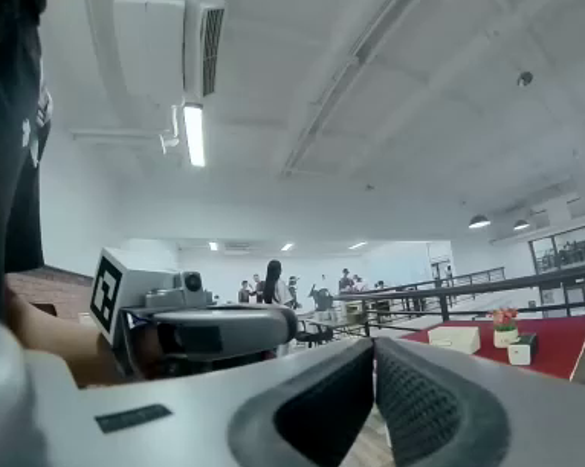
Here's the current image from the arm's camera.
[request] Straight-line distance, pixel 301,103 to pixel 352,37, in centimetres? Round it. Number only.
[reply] 115
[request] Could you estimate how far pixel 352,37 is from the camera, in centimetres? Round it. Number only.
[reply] 180
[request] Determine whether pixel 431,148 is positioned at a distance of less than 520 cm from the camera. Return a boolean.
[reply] true
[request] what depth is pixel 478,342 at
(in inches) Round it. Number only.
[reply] 31
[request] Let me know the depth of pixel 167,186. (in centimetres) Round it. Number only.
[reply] 436
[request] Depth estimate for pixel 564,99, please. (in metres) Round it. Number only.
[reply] 1.68
